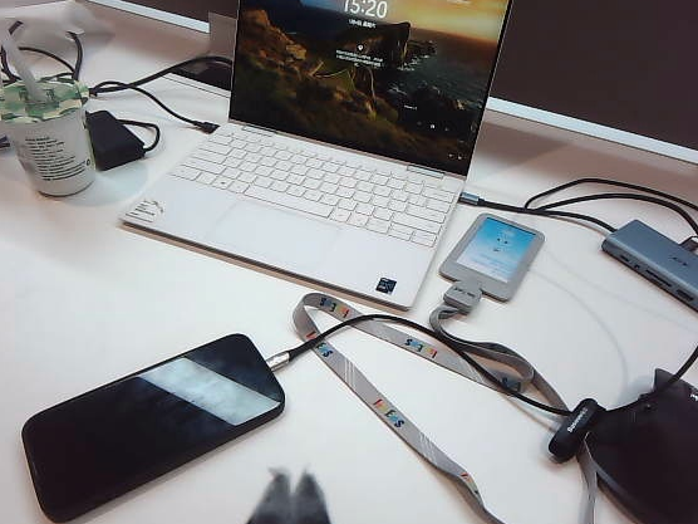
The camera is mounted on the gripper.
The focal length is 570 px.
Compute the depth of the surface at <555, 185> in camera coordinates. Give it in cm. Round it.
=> It's 63 centimeters away.
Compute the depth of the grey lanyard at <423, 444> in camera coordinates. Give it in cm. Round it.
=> It's 39 centimeters away.
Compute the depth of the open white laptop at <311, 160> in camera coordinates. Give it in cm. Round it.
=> It's 64 centimeters away.
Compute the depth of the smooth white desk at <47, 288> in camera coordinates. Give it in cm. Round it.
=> It's 49 centimeters away.
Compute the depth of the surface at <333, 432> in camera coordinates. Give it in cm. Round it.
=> It's 40 centimeters away.
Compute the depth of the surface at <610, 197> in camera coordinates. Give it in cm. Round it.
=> It's 62 centimeters away.
